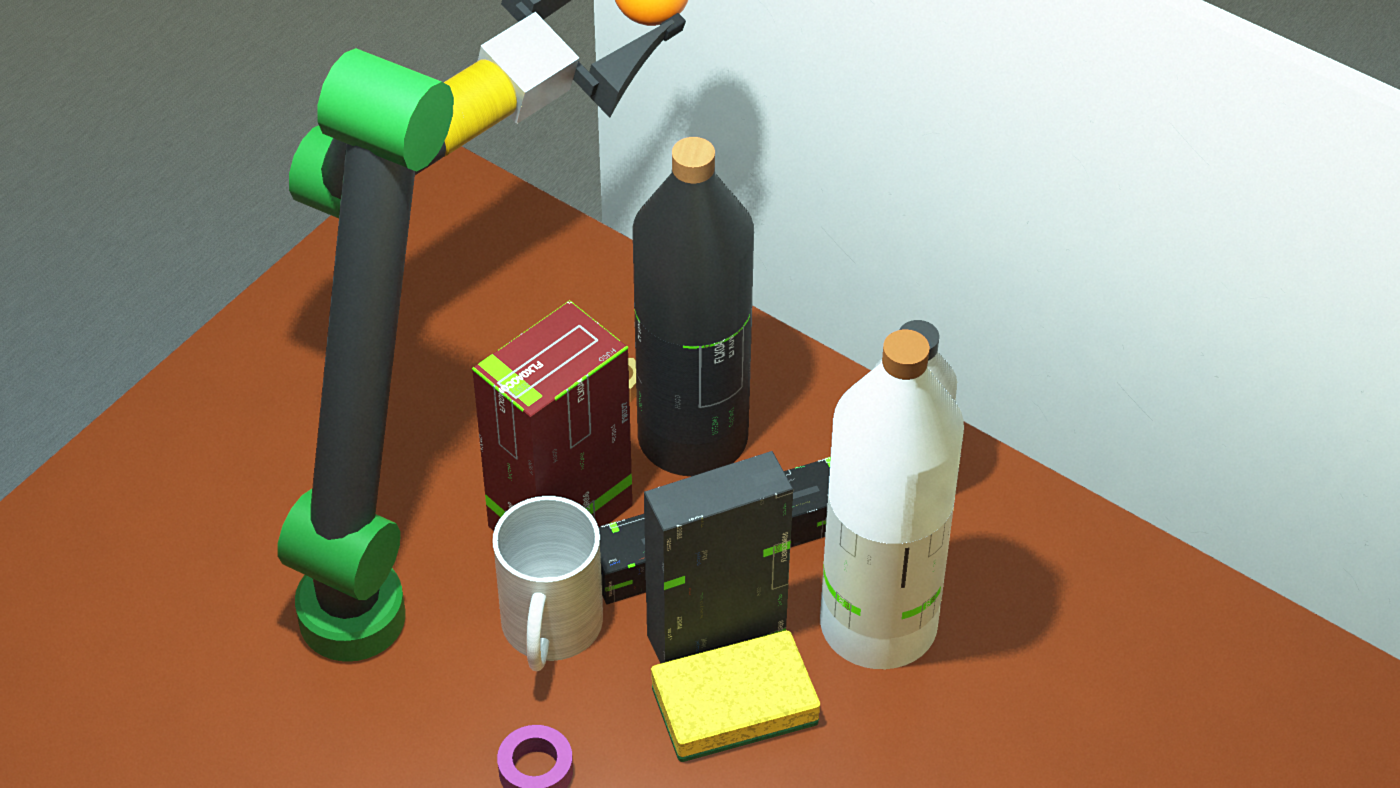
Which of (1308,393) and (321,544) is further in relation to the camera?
(1308,393)

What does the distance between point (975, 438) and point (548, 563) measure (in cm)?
35.9

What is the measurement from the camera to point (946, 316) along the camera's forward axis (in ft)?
7.738

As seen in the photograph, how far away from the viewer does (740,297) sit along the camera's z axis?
72.61 inches

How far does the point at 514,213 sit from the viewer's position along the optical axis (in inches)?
85.07

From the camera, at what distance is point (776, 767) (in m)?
1.811

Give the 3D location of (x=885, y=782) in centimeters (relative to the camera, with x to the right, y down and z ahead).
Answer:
(13.2, 27.6, 180.3)

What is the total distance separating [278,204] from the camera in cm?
306.5

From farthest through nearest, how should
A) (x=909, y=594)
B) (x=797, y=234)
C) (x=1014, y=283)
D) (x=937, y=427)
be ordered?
(x=797, y=234) → (x=1014, y=283) → (x=909, y=594) → (x=937, y=427)

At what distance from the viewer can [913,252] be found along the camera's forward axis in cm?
232.8

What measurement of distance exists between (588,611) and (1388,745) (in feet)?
1.916

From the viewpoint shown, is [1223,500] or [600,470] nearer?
[600,470]

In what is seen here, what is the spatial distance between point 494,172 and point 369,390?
508 millimetres

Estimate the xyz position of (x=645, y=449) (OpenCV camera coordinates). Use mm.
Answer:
(-43, 43, 1986)

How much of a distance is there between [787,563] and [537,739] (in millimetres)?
218

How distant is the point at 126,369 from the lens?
114.05 inches

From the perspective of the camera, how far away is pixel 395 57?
3.233 m

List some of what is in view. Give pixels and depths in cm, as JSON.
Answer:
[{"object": "box", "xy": [718, 557], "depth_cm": 177.6}]
